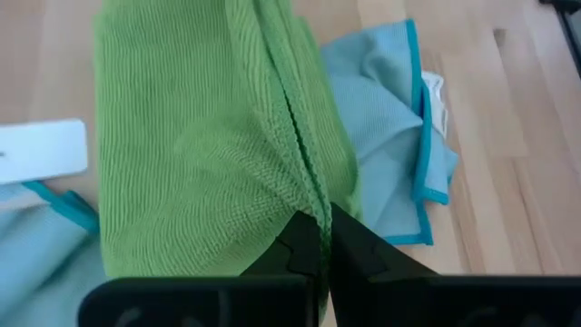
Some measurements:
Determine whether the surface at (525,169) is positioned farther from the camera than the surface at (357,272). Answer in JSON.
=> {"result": true}
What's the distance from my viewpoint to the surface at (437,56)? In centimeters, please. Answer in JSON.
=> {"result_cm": 26.2}
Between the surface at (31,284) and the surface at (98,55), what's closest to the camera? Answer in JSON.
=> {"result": "surface at (31,284)"}
